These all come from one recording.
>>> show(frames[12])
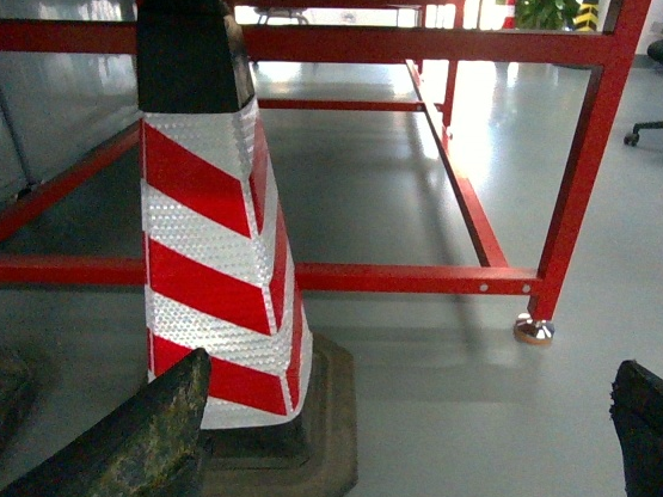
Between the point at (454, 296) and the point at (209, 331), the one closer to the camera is the point at (209, 331).
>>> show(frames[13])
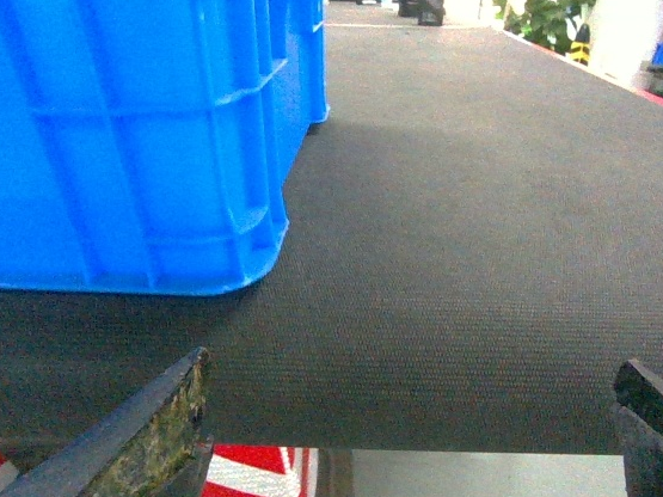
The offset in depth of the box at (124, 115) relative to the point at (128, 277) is -5.3 cm.
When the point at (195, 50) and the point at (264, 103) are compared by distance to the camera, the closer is the point at (195, 50).
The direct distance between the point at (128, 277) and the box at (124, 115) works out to 8.6 cm.
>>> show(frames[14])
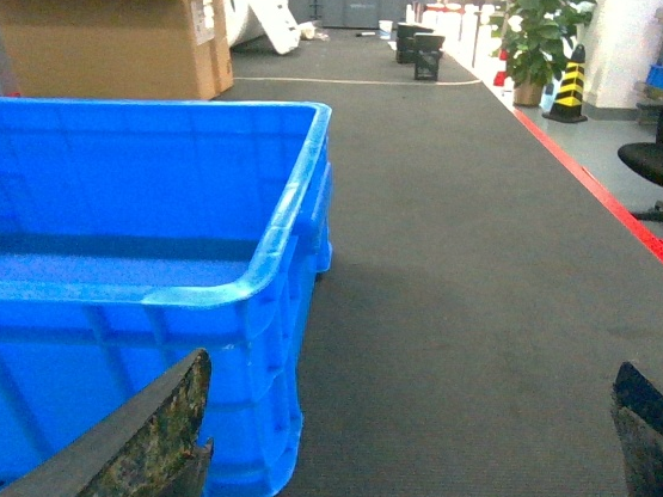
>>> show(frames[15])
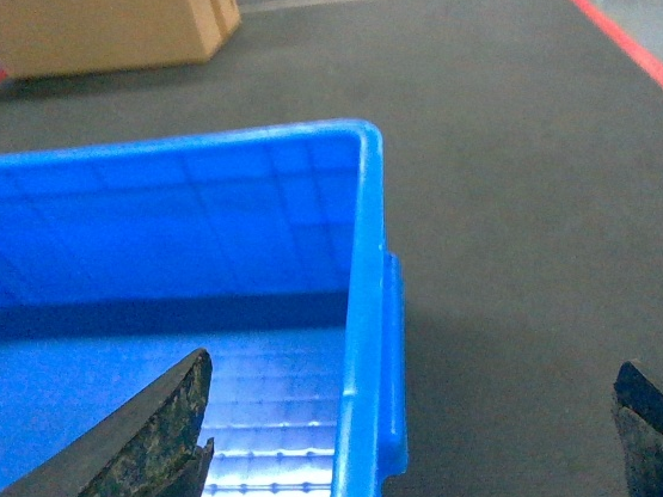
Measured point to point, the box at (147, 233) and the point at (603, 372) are 38.1 cm apart.
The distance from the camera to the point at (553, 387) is 35.2 cm.
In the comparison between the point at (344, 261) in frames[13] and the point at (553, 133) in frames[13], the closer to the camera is the point at (344, 261) in frames[13].
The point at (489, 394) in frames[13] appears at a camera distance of 19.9 cm.
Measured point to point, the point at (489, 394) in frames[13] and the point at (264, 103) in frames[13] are 16.2 cm apart.
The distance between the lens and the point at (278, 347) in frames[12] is 60.5 cm.
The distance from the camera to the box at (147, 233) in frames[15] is 40.5 cm.
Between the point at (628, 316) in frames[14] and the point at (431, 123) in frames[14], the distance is 68.6 cm.
